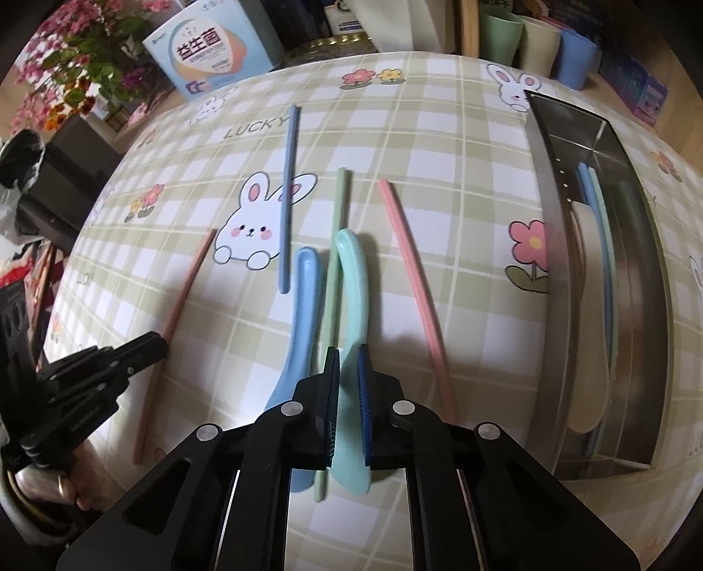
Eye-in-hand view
Q: does the camera sit more than 400 mm from point (329, 287)
True or false?
A: false
Q: From this vantage point, how far off is point (174, 251), in millimetres? Just the number.
A: 220
Q: Depth estimate for point (389, 221), please. (Unit: millimetres) Just the number.
A: 176
